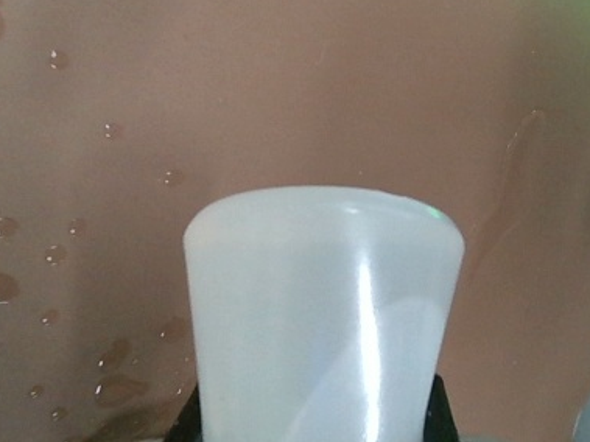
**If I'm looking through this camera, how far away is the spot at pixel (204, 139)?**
340 millimeters

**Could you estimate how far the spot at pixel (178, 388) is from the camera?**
388 millimeters

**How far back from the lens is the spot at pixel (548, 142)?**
549 millimeters

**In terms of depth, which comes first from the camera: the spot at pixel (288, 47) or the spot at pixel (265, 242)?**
the spot at pixel (265, 242)

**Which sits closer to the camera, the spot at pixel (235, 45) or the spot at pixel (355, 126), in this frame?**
the spot at pixel (235, 45)

